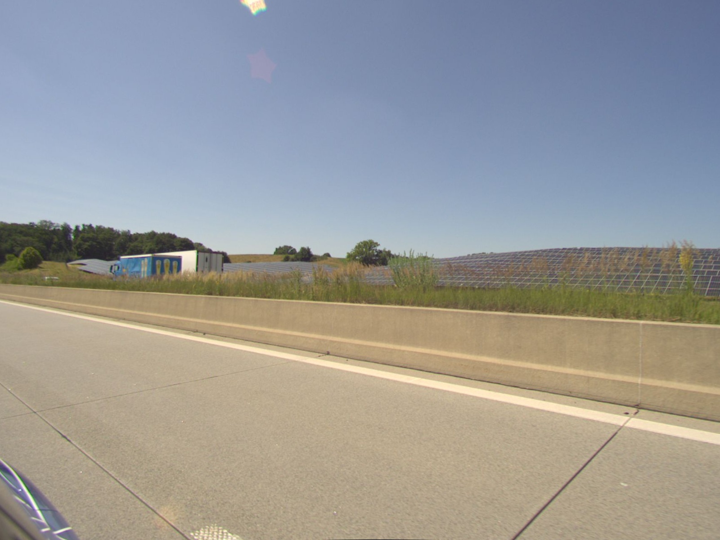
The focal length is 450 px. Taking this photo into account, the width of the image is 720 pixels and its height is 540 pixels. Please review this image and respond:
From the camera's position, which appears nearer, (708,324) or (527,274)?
(708,324)

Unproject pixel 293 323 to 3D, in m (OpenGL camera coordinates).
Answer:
(-1.29, -1.02, -8.92)

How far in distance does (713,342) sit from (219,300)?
9658mm

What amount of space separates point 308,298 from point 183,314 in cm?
475

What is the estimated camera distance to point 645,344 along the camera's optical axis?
4747mm

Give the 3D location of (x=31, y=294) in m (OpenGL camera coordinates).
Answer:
(-17.16, -1.25, -24.42)

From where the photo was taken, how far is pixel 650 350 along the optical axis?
15.4 feet

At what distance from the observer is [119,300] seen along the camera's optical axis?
51.4 feet

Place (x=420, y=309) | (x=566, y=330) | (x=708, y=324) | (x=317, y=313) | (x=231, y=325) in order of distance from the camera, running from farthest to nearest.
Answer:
1. (x=231, y=325)
2. (x=317, y=313)
3. (x=420, y=309)
4. (x=566, y=330)
5. (x=708, y=324)

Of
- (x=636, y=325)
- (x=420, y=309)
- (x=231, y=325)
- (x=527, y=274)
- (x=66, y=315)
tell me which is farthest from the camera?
(x=66, y=315)

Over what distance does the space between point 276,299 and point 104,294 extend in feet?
33.5

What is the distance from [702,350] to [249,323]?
26.9 feet

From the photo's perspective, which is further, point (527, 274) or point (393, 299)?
point (393, 299)

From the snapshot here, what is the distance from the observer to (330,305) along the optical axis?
27.4 feet

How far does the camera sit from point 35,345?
9.94 meters

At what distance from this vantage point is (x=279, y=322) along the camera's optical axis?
929cm

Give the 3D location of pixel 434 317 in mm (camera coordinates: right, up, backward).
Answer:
(1122, -691, -6676)

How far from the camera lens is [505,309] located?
618 cm

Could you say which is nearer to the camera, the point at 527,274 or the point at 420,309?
the point at 527,274

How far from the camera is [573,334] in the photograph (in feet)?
17.3

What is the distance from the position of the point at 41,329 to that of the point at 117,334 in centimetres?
313

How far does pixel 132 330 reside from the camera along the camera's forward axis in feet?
40.3

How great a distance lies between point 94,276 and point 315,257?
12743 mm
